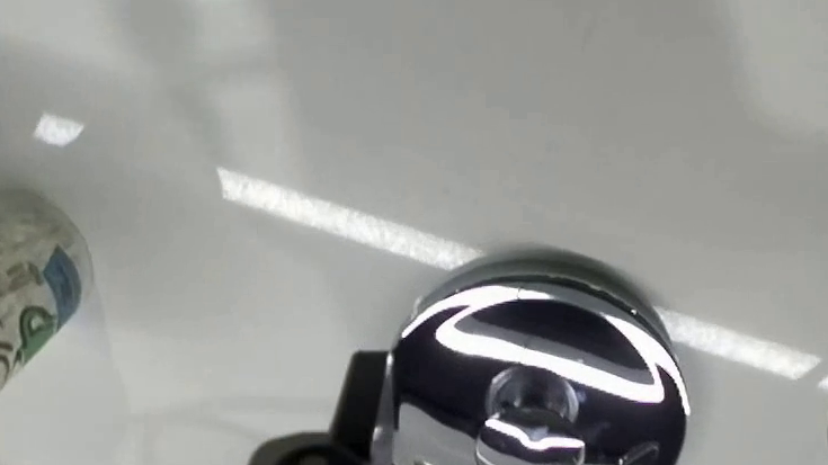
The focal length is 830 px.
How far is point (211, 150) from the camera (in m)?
0.329
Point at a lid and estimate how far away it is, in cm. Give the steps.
Position in the image: (537, 416)
Edge pixels: (402, 333), (678, 456)
Span in pixels = sqrt((678 - 402)^2 + (456 - 333)^2) = 302 px
Real span ≈ 12.2 cm
Distance = focal length * real span / span in pixels = 830 * 12.2 / 302 = 33.5 cm
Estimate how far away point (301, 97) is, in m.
0.317
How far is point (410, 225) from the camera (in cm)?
33.1
